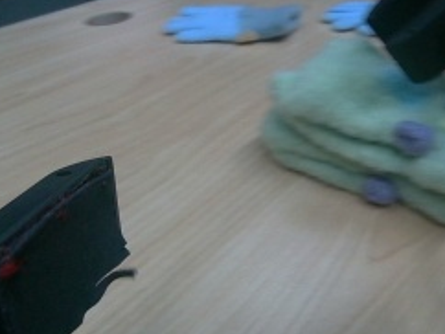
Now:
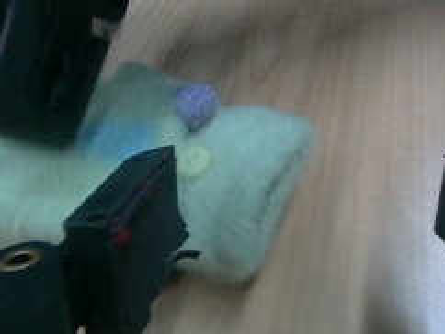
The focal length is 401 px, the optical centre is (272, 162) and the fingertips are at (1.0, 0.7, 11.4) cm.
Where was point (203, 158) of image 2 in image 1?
out of view
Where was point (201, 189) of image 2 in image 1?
out of view
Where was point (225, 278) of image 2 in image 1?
[436, 217]
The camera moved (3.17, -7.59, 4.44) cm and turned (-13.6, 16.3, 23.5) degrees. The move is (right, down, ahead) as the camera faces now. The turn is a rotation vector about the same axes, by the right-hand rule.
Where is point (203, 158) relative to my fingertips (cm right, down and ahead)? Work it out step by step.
Match in image 1: out of view, so can't triangulate
Depth ≈ 12.6 cm
Right of the camera = (x − centre x) × depth / focal length = (203 − 272) × 12.6 / 401 = -2.2 cm
Down from the camera = (y − centre y) × depth / focal length = (158 − 162) × 12.6 / 401 = -0.1 cm
From the fingertips = (right, down, depth) − fingertips = (-2.2, -0.1, 12.6) − (1.0, 0.7, 11.4) = (-3.2, -0.8, 1.2) cm
Would closing now pinch that exact spot? maybe
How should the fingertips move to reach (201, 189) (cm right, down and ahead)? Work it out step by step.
Match in image 1: out of view, so can't triangulate
Depth ≈ 12.3 cm
Right of the camera = (x − centre x) × depth / focal length = (201 − 272) × 12.3 / 401 = -2.2 cm
Down from the camera = (y − centre y) × depth / focal length = (189 − 162) × 12.3 / 401 = 0.8 cm
From the fingertips = (right, down, depth) − fingertips = (-2.2, 0.8, 12.3) − (1.0, 0.7, 11.4) = (-3.2, 0.1, 0.9) cm
Would closing now pinch that exact spot? maybe
